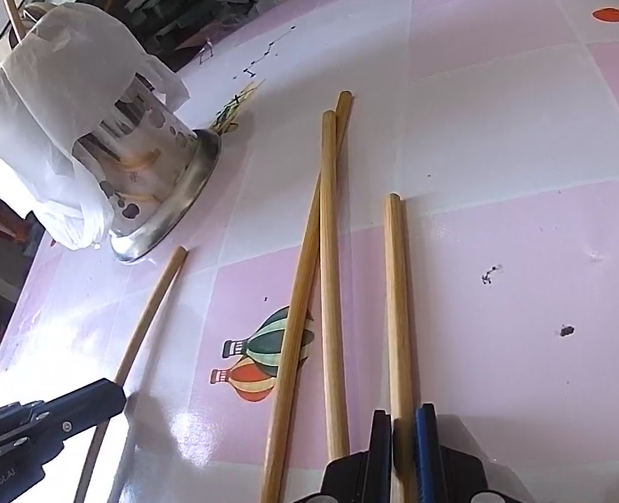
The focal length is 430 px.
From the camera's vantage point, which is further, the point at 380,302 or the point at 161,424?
the point at 161,424

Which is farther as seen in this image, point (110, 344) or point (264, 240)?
point (110, 344)

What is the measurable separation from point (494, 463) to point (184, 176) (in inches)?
10.07

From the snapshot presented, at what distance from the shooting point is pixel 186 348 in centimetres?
20.7

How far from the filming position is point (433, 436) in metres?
0.095

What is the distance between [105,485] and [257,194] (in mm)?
184

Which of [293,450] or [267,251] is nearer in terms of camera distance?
[293,450]

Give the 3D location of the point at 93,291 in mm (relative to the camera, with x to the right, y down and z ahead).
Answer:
(-179, 25, 320)

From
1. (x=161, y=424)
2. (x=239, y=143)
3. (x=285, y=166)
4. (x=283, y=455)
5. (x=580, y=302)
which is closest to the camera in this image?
(x=580, y=302)

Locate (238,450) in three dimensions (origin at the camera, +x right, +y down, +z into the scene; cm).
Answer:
(-3.1, 7.7, 15.6)

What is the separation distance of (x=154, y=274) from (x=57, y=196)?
83 millimetres

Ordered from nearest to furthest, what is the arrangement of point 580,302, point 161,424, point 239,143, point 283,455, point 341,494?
1. point 341,494
2. point 580,302
3. point 283,455
4. point 161,424
5. point 239,143

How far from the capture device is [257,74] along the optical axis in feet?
1.165

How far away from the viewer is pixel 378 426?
0.352 feet

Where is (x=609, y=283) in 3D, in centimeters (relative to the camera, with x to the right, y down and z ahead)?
(9.1, 0.7, 10.8)

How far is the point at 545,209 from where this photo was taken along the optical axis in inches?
5.34

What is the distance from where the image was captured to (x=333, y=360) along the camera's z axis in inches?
5.79

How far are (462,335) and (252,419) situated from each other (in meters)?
0.088

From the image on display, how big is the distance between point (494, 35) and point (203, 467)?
26.8 centimetres

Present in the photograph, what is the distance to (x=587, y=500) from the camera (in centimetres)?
8.0

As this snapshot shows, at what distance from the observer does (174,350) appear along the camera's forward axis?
21.3 centimetres

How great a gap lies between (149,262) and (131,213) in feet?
0.117

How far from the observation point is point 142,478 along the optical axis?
18.1 cm
